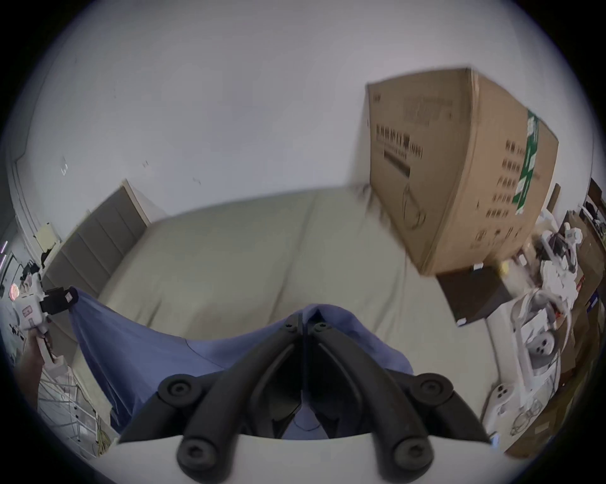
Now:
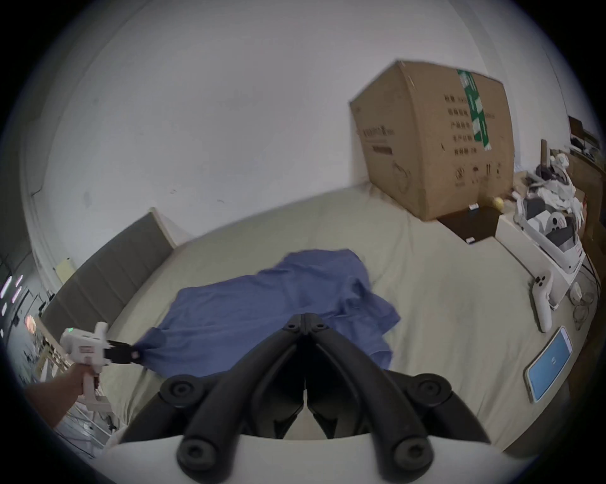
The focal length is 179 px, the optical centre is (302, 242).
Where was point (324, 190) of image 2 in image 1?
[317, 184]
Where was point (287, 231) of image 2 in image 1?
[263, 243]
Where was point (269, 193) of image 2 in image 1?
[252, 178]
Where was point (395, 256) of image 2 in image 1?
[377, 325]
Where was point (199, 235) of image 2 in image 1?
[174, 214]
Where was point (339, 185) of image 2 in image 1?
[335, 181]
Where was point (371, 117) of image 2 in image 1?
[393, 117]
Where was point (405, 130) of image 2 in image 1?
[439, 163]
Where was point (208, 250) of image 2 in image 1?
[178, 242]
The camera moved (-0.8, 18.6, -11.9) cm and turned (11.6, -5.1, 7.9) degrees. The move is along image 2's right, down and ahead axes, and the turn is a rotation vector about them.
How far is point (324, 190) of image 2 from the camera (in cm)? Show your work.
In image 1: (317, 184)
Lens distortion: small
Corrected for the turn = (317, 184) rotated by (-11.6, 5.1, -7.9) degrees = (327, 219)
Disparity in y = 219 - 190 = 29 px
Pixels from centre = 219 - 242 = -23 px
Depth = (focal length × move down - pixels from centre × move ahead) / disparity = (179 × 18.6 - (-23) × (-11.9)) / 29 = (3329.4 - 273.7) / 29 = 3055.7 / 29 = 105.4 cm
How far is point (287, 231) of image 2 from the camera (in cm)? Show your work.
In image 1: (263, 243)
Lens distortion: small
Corrected for the turn = (263, 243) rotated by (-11.6, 5.1, -7.9) degrees = (282, 284)
Disparity in y = 284 - 231 = 53 px
Pixels from centre = 284 - 242 = 42 px
Depth = (focal length × move down - pixels from centre × move ahead) / disparity = (179 × 18.6 - 42 × (-11.9)) / 53 = (3329.4 - (-499.8)) / 53 = 3829.2 / 53 = 72.2 cm
